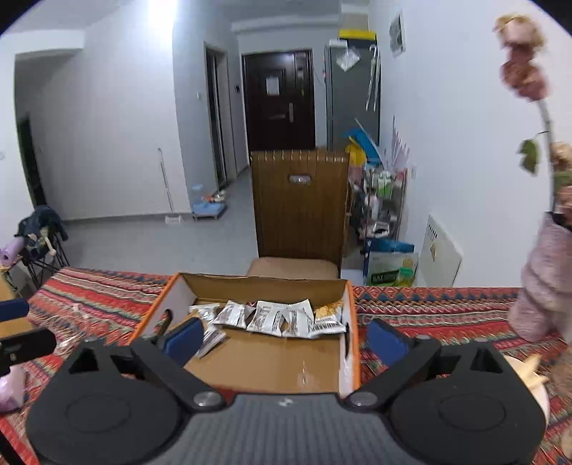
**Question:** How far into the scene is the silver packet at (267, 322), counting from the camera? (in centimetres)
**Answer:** 44.2 centimetres

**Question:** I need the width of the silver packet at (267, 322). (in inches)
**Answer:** 2.1 inches

